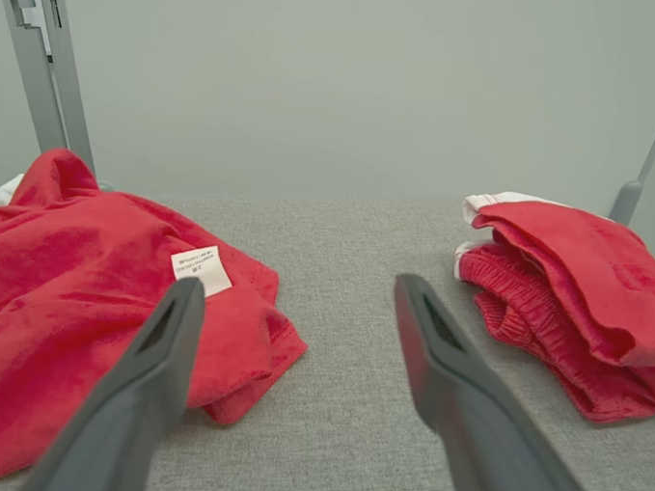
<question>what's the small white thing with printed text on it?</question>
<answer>a fabric tag or label</answer>
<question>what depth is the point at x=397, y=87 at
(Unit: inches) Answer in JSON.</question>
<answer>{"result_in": 29.1}</answer>
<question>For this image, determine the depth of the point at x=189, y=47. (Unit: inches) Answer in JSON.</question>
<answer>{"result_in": 25.6}</answer>
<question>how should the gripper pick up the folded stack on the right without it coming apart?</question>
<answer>Pinch all the layers together with the jaws and lift slowly so it stays folded.</answer>
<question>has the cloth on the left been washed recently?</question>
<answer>Can't tell from a photo when it was last washed.</answer>
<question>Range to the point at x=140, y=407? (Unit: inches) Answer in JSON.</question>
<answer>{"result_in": 2.8}</answer>
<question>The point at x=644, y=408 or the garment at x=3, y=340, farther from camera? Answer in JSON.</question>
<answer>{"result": "point at x=644, y=408"}</answer>
